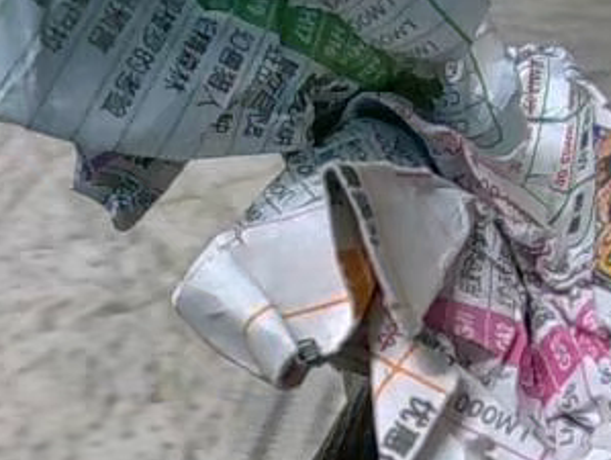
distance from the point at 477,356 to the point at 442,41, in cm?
3.2 centimeters

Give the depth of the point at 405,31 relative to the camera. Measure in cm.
7.9 centimeters

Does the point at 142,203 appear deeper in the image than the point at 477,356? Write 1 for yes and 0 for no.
1

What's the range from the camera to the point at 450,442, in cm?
6.1 centimeters

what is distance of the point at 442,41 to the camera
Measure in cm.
8.1 centimeters

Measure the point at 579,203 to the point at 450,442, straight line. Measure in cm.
3.0 centimeters

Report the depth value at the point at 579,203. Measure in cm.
7.9 centimeters

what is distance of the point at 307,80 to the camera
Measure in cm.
7.9 centimeters

